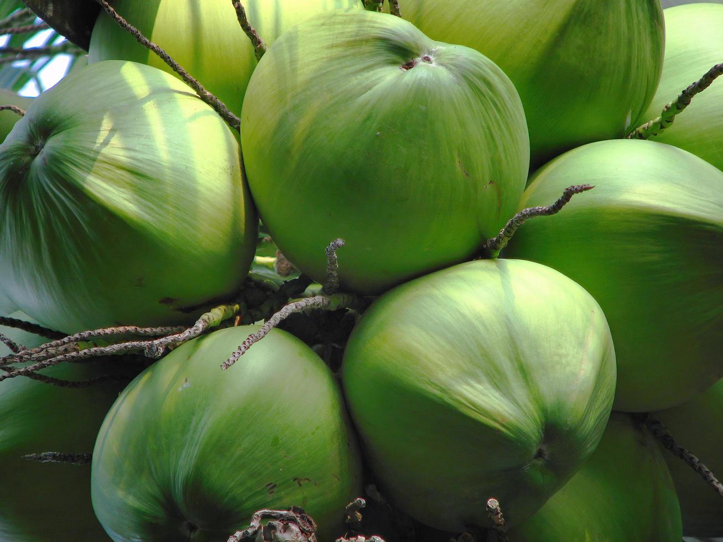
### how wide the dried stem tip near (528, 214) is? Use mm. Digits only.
7

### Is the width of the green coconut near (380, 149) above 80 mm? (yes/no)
Yes

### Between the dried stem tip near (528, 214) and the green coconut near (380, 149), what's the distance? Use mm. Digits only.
105

